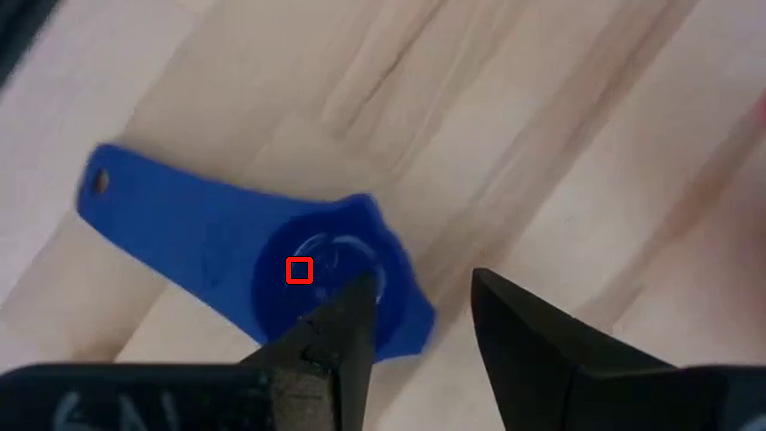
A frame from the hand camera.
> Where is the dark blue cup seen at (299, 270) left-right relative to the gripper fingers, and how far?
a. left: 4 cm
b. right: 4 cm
a
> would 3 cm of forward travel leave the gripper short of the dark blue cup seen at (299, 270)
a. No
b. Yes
a
